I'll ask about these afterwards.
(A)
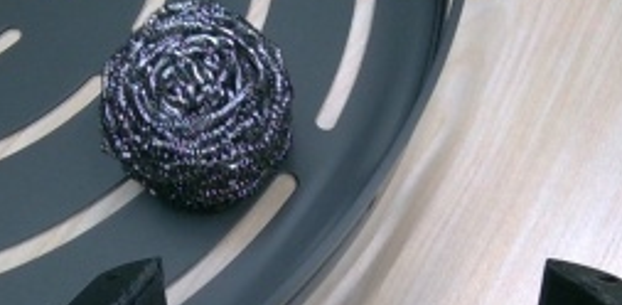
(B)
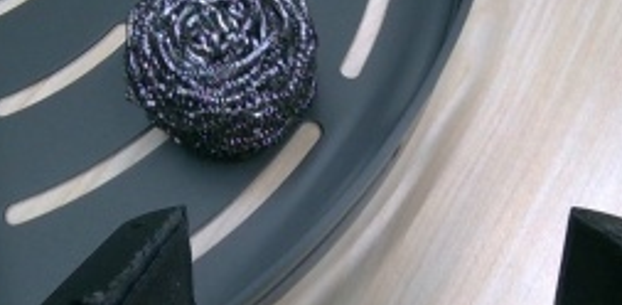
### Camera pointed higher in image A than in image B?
yes

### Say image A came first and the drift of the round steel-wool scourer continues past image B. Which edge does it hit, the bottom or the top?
the top

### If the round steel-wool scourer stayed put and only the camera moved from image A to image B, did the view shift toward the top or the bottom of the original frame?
the bottom

